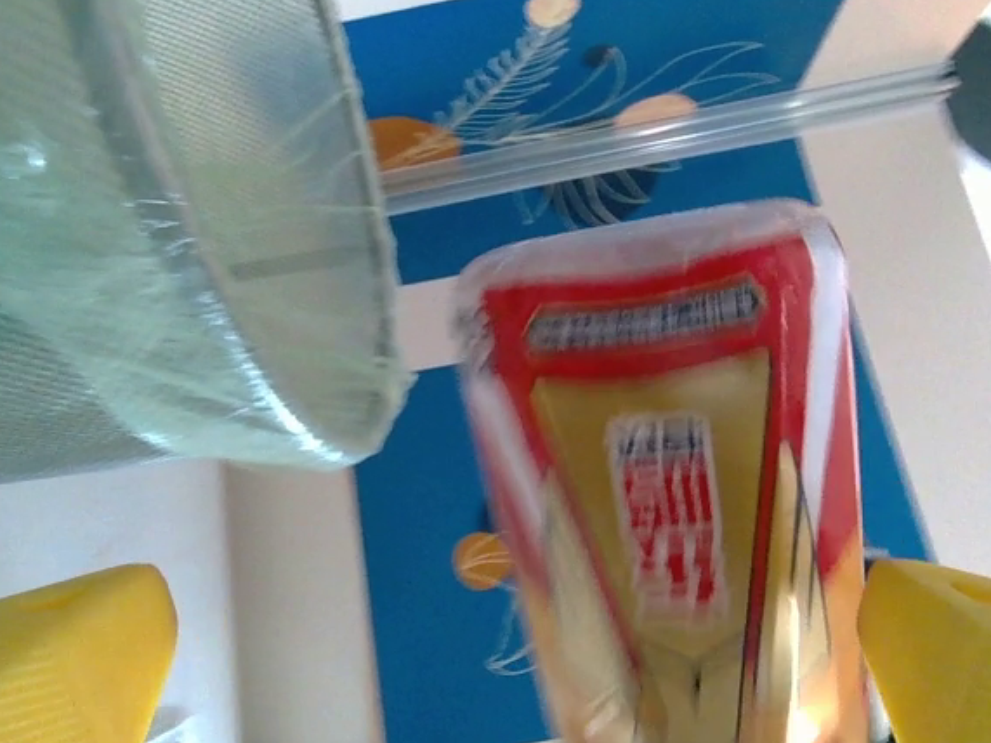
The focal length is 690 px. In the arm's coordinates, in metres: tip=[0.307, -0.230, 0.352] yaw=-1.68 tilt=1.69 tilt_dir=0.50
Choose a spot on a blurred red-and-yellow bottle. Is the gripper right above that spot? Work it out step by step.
Blurred red-and-yellow bottle: pixel (674, 485)
Going straight down, the gripper lands at: (513, 598)
Gap right in the image ≈ -0.011 m, ignoring height (the point only appears right of the landing spot because of the viewpoint)
Gap up in the image ≈ -0.003 m
Image right, in the arm's axes = (cos(yaw), sin(yaw)) = (cos(-1.68), sin(-1.68)) = (-0.109, -0.994)
Image up, in the arm's axes = (-sin(yaw), cos(yaw)) = (0.994, -0.109)
Move = gap right * image right + gap up * image up = -0.011 * (-0.109, -0.994) + (-0.003) * (0.994, -0.109) = (-0.002, 0.011) m
Goal = tip + move = (0.307, -0.230) + (-0.002, 0.011) = (0.305, -0.219) m
Distance to move = sqrt((-0.002)^2 + 0.011^2) = 0.011 m
Lined up (within 0.02 m)? 0.011 < 0.02, so yes
